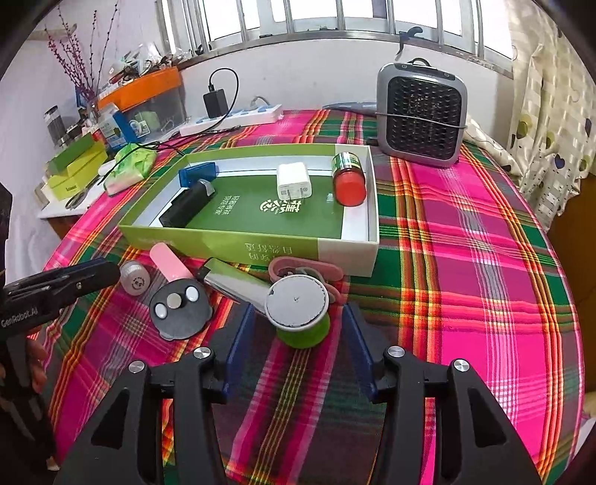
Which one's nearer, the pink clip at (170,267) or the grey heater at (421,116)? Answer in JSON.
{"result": "pink clip"}
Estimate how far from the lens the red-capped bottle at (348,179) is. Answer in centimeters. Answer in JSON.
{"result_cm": 18.9}
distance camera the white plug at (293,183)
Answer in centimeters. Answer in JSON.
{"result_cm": 20.8}
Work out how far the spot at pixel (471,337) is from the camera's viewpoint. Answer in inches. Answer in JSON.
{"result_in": 4.4}
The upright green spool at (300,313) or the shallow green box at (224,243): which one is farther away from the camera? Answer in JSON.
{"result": "shallow green box"}
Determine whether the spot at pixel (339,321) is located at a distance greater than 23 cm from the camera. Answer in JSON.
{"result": false}
